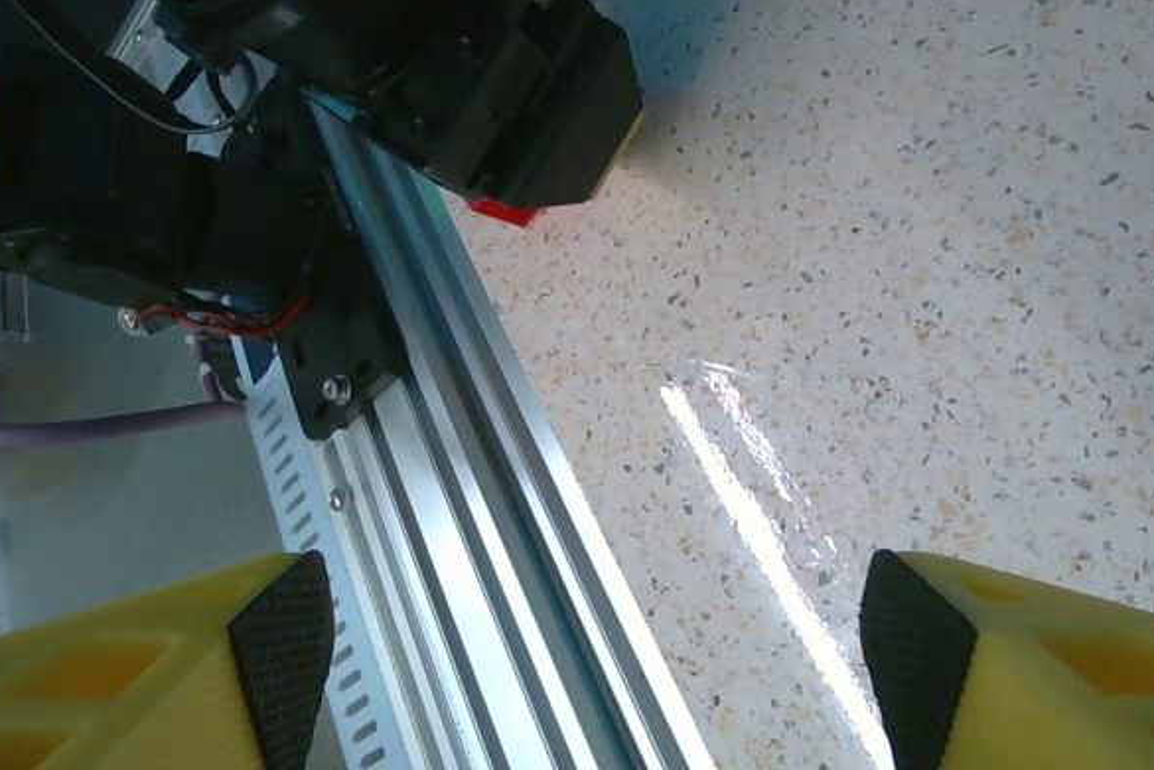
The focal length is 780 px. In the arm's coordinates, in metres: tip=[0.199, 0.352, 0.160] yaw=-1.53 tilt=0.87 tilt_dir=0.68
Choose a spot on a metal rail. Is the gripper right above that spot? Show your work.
Metal rail: pixel (454, 474)
Going straight down, the gripper lands at: (907, 514)
Offset right in the picture ≈ -0.178 m
Offset up in the picture ≈ 0.009 m
Picture right, in the arm's axes = (cos(yaw), sin(yaw)) = (cos(-1.53), sin(-1.53)) = (0.041, -0.999)
Picture up, in the arm's axes = (-sin(yaw), cos(yaw)) = (0.999, 0.041)
Move = offset right · picture right + offset up · picture up = -0.178 · (0.041, -0.999) + 0.009 · (0.999, 0.041) = (0.002, 0.178) m
Target = tip + move = (0.199, 0.352) + (0.002, 0.178) = (0.201, 0.530) m
Distance to move = √(0.002² + 0.178²) = 0.178 m
Lined up (within 0.02 m)? 0.178 ≥ 0.02, so no
